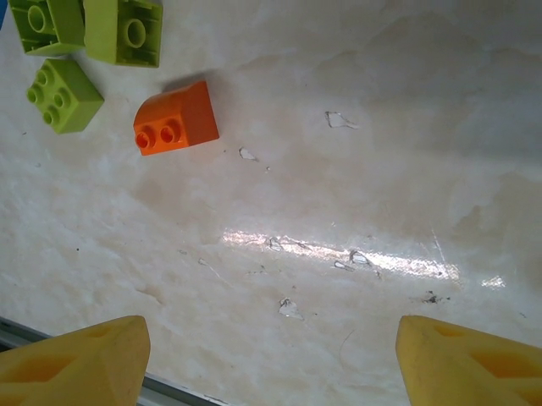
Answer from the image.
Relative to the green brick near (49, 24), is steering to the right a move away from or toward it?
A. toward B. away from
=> B.
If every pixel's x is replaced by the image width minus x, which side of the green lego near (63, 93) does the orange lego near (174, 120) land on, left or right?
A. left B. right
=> A.
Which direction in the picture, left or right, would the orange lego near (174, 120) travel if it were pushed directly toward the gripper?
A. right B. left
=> A.
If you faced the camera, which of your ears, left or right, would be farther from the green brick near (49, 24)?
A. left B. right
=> A.
